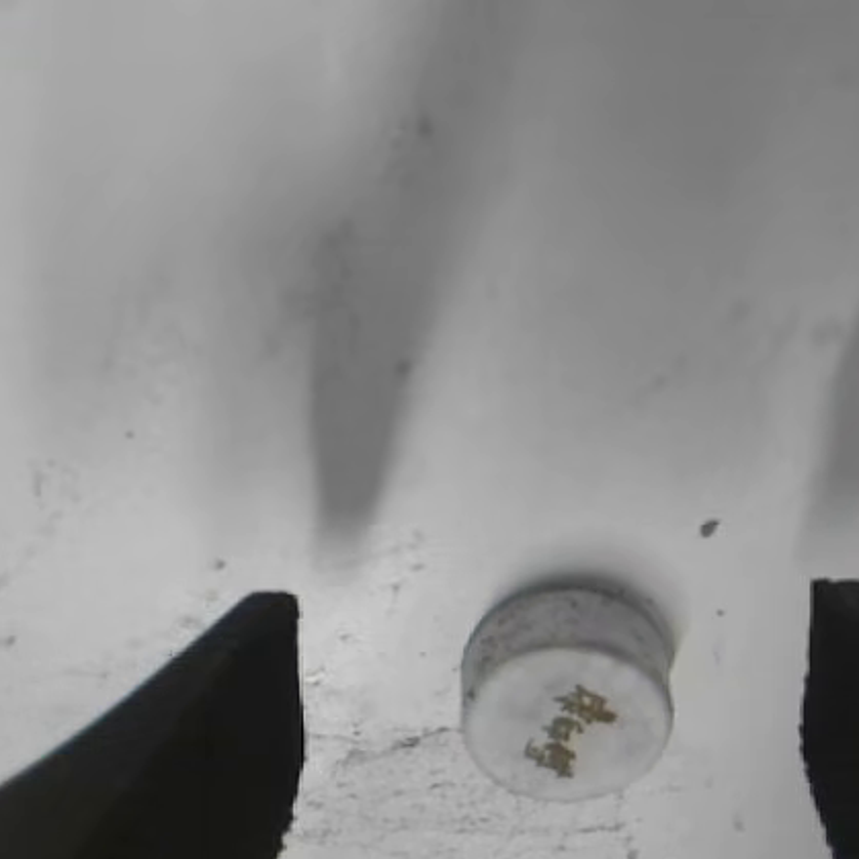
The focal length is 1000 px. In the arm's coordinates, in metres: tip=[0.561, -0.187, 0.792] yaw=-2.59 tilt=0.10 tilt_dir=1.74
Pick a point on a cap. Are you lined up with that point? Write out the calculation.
Cap: at (566, 689)
Going straight down, the gripper lands at: (562, 609)
Error right in the picture ≈ 0.001 m
Error up in the picture ≈ -0.010 m
Picture right, in the arm's axes = (cos(yaw), sin(yaw)) = (cos(-2.59), sin(-2.59)) = (-0.852, -0.524)
Picture up, in the arm's axes = (-sin(yaw), cos(yaw)) = (0.524, -0.852)
Move = error right × picture right + error up × picture up = 0.001 × (-0.852, -0.524) + (-0.010) × (0.524, -0.852) = (-0.006, 0.008) m
Target = tip + move = (0.561, -0.187) + (-0.006, 0.008) = (0.555, -0.179) m
Distance to move = √((-0.006)² + 0.008²) = 0.010 m
Lined up (within 0.02 m)? 0.010 < 0.02, so yes
